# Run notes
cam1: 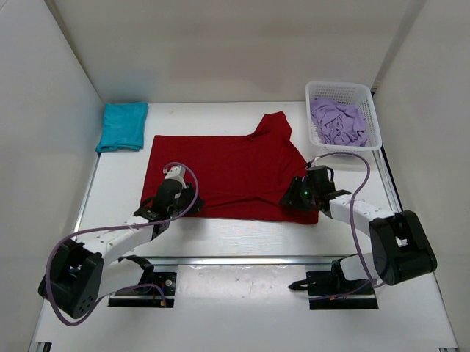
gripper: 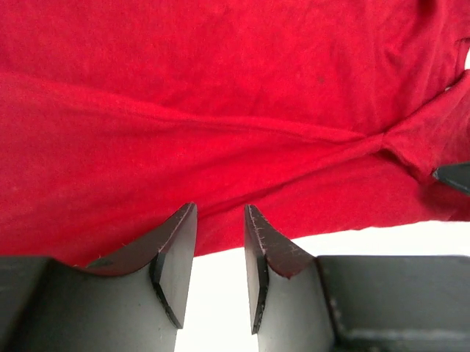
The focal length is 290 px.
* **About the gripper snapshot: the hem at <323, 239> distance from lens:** 27 cm
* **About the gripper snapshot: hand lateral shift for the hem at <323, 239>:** Right by 9 cm
